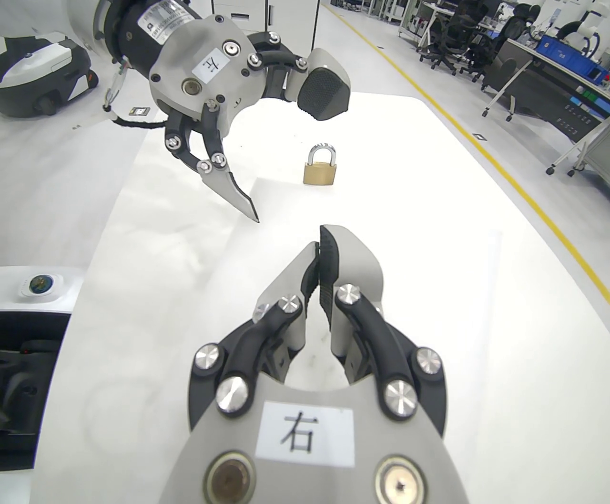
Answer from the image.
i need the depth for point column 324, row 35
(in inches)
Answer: Roughly 136.4 inches.
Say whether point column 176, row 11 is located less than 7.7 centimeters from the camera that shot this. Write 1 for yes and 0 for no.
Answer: 0
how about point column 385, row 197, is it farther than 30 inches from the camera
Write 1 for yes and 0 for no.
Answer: 0
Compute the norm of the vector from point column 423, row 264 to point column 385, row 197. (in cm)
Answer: Roughly 11.3 centimeters.
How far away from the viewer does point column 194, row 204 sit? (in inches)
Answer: Roughly 11.5 inches.
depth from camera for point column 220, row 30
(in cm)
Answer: Roughly 14.0 centimeters.
